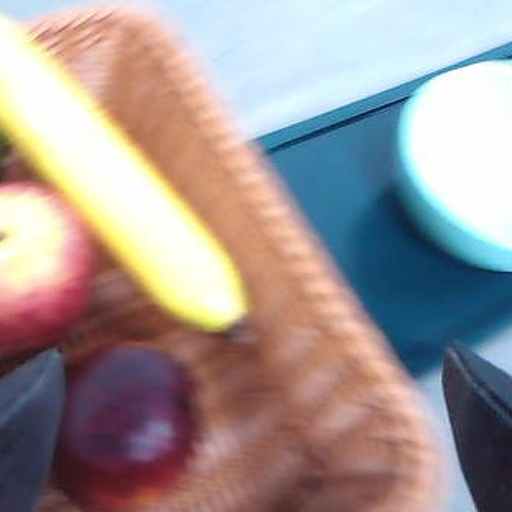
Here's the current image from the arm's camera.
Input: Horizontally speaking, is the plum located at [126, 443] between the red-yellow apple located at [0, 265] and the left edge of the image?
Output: No.
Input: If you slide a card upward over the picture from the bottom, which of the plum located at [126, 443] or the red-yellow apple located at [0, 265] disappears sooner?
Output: The plum.
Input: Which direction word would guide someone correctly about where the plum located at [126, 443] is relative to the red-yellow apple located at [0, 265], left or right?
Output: Right.
